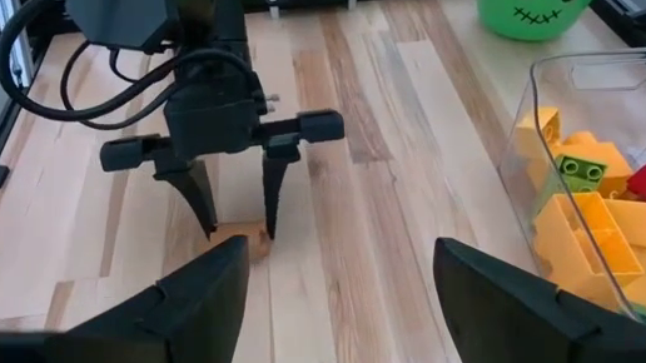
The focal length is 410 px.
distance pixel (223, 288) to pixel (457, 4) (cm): 59
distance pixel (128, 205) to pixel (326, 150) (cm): 20
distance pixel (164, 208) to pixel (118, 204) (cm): 5
